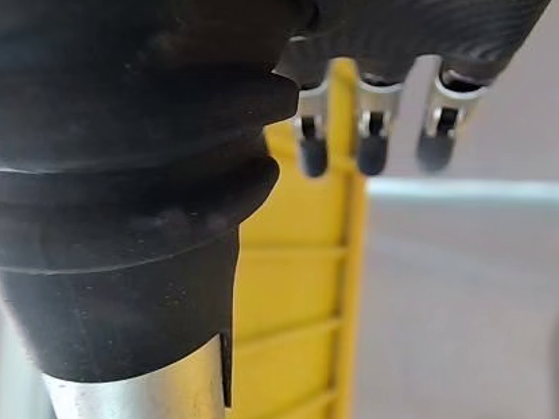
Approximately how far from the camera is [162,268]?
7.1cm

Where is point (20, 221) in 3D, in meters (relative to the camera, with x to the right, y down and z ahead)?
(-0.036, 0.002, 0.060)

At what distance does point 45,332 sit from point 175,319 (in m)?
0.022

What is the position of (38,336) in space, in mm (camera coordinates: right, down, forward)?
(-42, 22, 74)

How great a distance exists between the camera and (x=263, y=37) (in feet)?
0.207

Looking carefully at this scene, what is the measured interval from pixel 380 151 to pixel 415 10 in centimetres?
10.2

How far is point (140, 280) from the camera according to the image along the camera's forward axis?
7.1 cm

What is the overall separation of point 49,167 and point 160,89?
0.058ft

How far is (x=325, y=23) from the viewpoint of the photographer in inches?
2.90

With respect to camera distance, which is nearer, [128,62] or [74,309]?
[128,62]

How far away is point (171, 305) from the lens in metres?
0.075

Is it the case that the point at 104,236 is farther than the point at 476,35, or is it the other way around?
the point at 476,35

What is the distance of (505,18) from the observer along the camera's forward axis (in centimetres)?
8.7

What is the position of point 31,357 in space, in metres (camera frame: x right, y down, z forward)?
(-0.045, 0.027, 0.079)

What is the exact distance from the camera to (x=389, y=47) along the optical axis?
104 millimetres

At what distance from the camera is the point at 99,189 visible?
0.060m

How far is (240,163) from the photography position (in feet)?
0.230

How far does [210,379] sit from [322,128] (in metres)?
0.110

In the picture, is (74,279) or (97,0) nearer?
(97,0)

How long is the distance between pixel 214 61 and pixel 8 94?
25 mm
